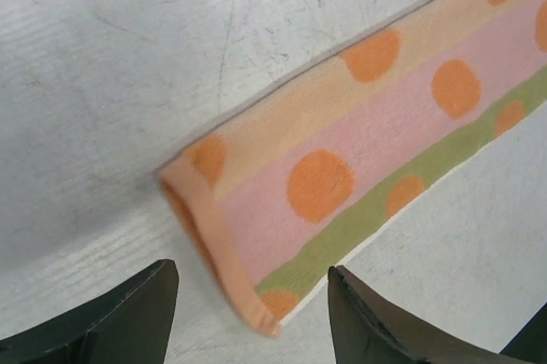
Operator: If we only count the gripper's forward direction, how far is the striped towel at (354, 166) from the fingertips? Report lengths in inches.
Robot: The striped towel at (354, 166) is 4.9 in ahead.
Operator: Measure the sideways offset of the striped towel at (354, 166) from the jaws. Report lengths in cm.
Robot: Should be 6.2 cm right.
